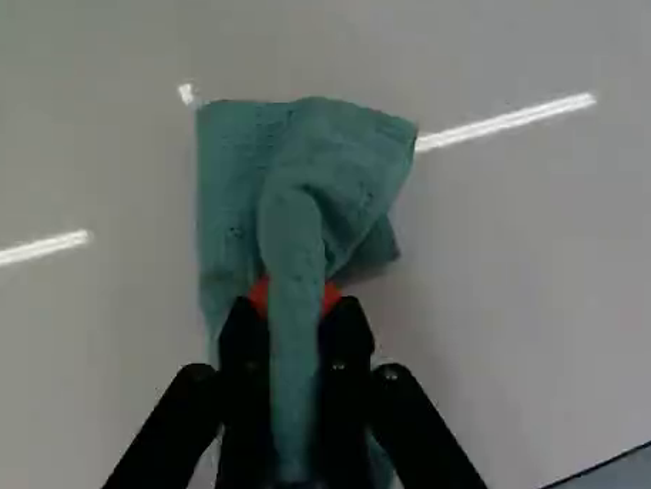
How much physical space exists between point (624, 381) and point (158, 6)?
416 mm

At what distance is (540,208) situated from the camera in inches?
9.33

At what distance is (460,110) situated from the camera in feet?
0.83

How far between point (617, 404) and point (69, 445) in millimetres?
312

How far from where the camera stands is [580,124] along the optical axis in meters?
0.26

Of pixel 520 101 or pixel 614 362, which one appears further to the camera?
pixel 520 101

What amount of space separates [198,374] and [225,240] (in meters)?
0.06

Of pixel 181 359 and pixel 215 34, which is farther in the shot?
pixel 215 34

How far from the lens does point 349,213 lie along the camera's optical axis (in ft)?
0.48

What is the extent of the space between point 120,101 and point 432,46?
242 mm

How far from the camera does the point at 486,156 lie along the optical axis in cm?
24.4

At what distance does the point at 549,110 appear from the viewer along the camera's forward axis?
256 mm

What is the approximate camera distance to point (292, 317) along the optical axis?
0.12 metres

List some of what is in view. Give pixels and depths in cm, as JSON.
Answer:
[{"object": "towel", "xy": [244, 153], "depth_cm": 17.1}]

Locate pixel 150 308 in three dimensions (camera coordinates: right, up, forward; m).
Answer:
(-0.109, -0.040, 0.203)

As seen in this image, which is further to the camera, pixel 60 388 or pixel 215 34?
pixel 215 34

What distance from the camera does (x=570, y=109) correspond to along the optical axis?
0.26 metres

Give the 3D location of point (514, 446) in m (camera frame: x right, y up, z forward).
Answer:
(0.103, -0.110, 0.200)
